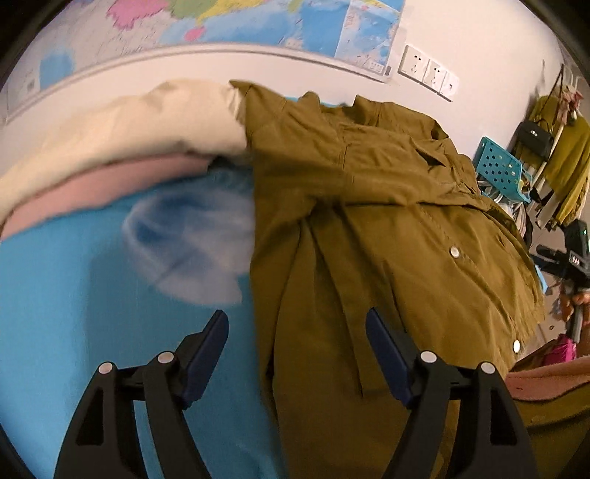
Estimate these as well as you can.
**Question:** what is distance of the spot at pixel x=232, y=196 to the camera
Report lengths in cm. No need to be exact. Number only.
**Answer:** 22

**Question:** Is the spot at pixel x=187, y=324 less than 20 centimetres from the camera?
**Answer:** yes

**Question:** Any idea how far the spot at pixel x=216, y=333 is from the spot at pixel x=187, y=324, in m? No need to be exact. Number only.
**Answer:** 0.05

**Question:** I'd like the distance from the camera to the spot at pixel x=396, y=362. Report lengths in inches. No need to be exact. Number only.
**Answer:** 3

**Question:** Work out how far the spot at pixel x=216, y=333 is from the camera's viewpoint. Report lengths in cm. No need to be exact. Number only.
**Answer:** 9

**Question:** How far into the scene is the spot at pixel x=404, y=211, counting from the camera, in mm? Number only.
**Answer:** 225

